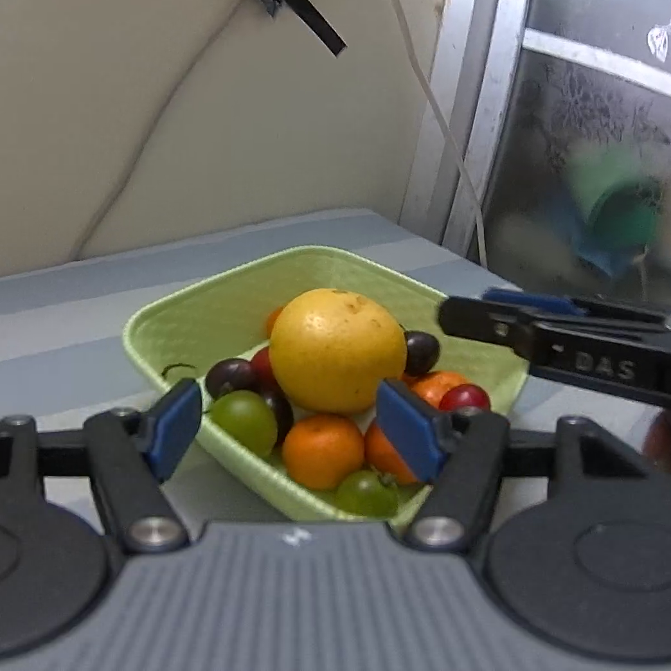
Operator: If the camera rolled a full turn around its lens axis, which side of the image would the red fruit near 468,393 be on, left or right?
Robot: right
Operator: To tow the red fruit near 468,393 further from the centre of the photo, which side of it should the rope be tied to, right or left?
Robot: right
